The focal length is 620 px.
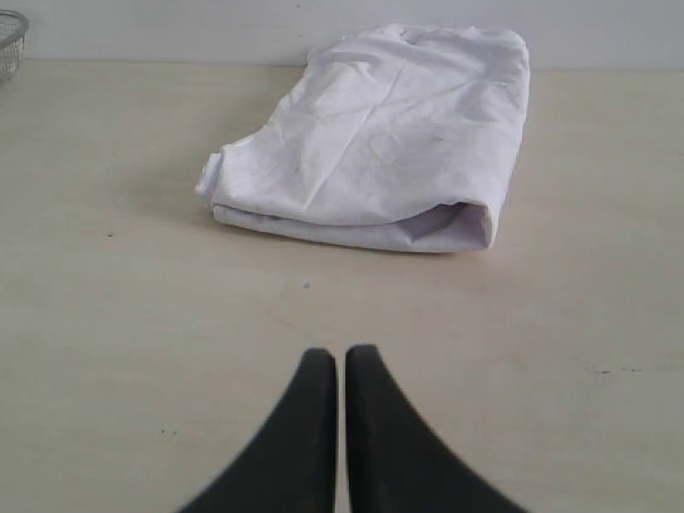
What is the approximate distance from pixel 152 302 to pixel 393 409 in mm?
340

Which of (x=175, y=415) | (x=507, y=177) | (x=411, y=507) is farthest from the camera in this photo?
(x=507, y=177)

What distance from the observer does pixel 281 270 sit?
16.49 inches

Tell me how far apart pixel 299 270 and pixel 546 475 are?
19.8 centimetres

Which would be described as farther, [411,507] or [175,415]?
[175,415]

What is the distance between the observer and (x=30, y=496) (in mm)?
305

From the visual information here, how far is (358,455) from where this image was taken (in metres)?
0.089

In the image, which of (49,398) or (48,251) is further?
(48,251)

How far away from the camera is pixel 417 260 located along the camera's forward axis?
0.414 m

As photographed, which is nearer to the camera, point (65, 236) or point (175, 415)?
point (175, 415)

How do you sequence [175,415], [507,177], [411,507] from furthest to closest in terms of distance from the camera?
[507,177] > [175,415] > [411,507]

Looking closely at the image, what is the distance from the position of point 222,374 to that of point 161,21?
507mm

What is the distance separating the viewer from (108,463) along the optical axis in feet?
1.036

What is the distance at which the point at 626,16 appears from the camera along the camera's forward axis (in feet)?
1.875

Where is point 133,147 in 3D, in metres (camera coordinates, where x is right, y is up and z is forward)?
(-0.196, 0.103, 0.579)

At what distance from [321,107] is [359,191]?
123 millimetres

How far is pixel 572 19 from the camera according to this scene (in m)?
0.585

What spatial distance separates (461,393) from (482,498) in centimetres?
26.6

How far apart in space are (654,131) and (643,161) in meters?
0.052

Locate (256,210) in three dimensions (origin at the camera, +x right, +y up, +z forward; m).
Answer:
(-0.061, 0.033, 0.442)

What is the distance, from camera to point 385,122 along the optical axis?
1.650 feet

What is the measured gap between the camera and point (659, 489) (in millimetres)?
281

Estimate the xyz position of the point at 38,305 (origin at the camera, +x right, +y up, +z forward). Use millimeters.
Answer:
(-201, -32, 414)
